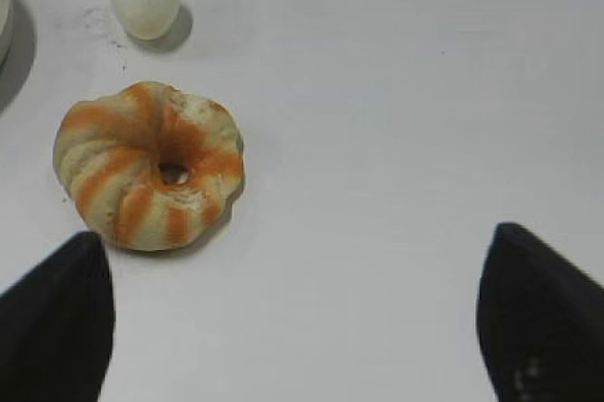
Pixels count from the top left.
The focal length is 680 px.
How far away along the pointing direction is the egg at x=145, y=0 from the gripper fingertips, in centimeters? 35.8
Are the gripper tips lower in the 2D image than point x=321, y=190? yes
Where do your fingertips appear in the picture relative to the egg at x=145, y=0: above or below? below
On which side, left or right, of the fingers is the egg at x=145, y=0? left
